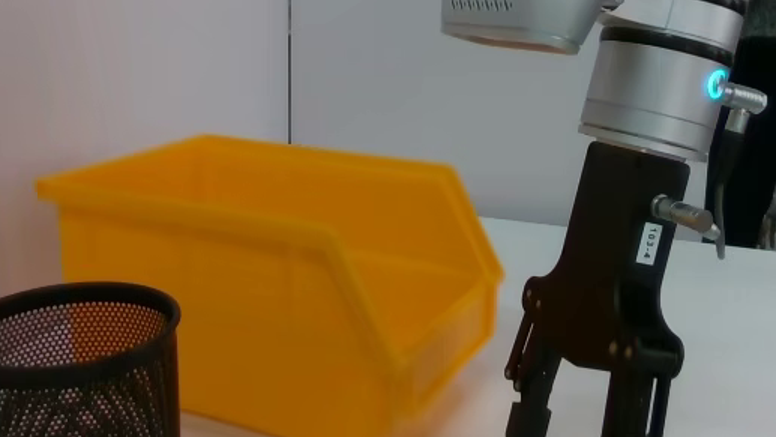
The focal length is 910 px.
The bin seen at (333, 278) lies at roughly 0.420 m from the camera.
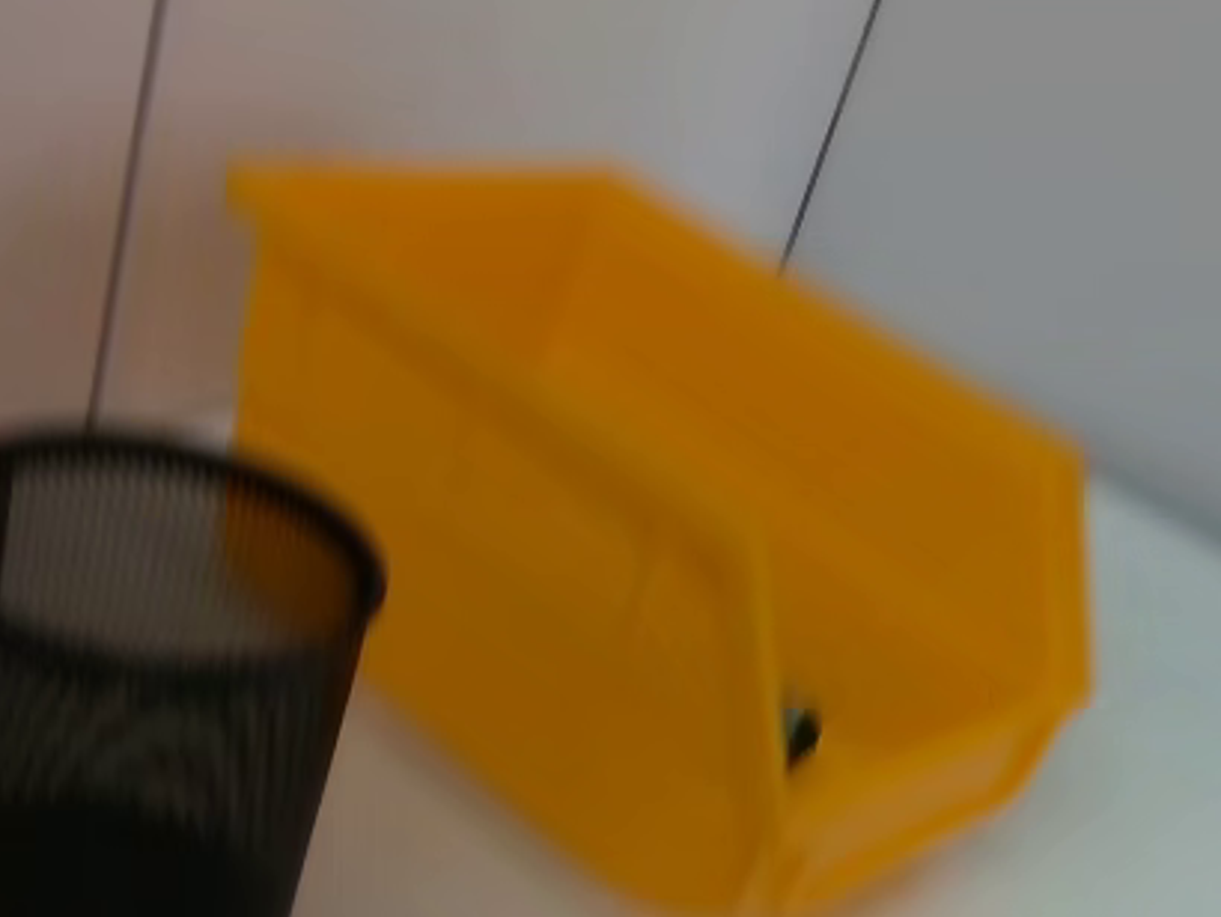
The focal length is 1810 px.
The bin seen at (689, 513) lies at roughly 0.386 m from the camera.
